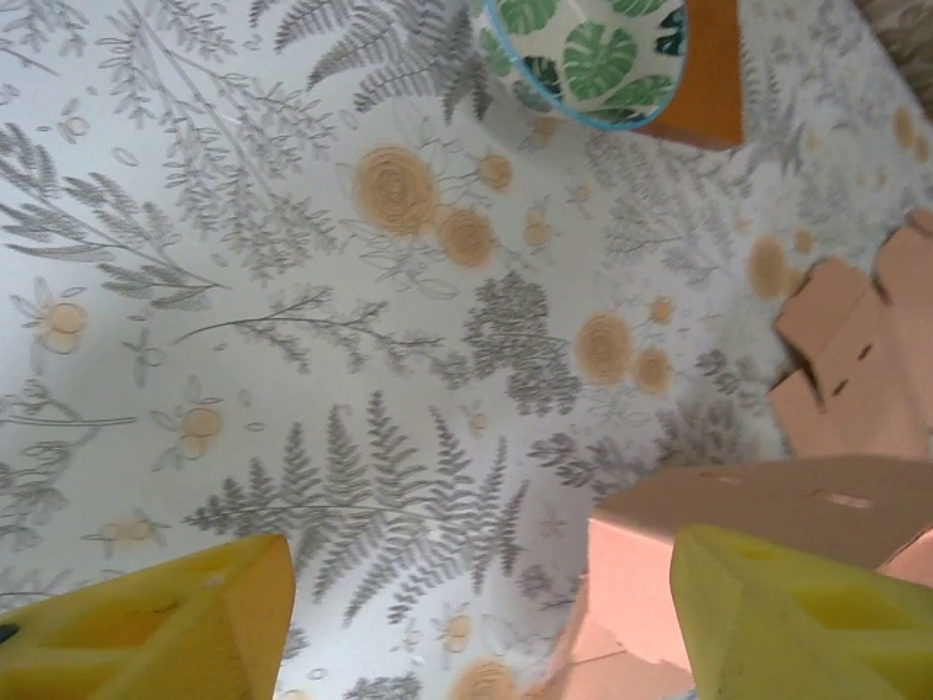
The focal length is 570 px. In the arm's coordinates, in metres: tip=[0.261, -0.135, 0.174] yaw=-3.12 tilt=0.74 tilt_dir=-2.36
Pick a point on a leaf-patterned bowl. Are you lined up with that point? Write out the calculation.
Leaf-patterned bowl: at (598, 64)
Spot straight below the gripper: (259, 450)
Gap right in the image ~ 0.167 m
Gap up in the image ~ 0.192 m
Image right, in the arm's axes = (cos(yaw), sin(yaw)) = (cos(-3.12), sin(-3.12)) = (-1.000, -0.022)
Image up, in the arm's axes = (-sin(yaw), cos(yaw)) = (0.022, -1.000)
Move = gap right * image right + gap up * image up = 0.167 * (-1.000, -0.022) + 0.192 * (0.022, -1.000) = (-0.163, -0.196) m
Target = tip + move = (0.261, -0.135) + (-0.163, -0.196) = (0.098, -0.331) m
Length of the move = sqrt((-0.163)**2 + (-0.196)**2) = 0.255 m
Lined up (within 0.02 m)? 0.255 >= 0.02, so no
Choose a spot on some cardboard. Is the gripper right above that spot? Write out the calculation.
Cardboard: at (701, 117)
Spot straight below the gripper: (259, 450)
Gap right in the image ~ 0.254 m
Gap up in the image ~ 0.184 m
Image right, in the arm's axes = (cos(yaw), sin(yaw)) = (cos(-3.12), sin(-3.12)) = (-1.000, -0.022)
Image up, in the arm's axes = (-sin(yaw), cos(yaw)) = (0.022, -1.000)
Move = gap right * image right + gap up * image up = 0.254 * (-1.000, -0.022) + 0.184 * (0.022, -1.000) = (-0.250, -0.190) m
Target = tip + move = (0.261, -0.135) + (-0.250, -0.190) = (0.011, -0.325) m
Length of the move = sqrt((-0.250)**2 + (-0.190)**2) = 0.314 m
Lined up (within 0.02 m)? 0.314 >= 0.02, so no
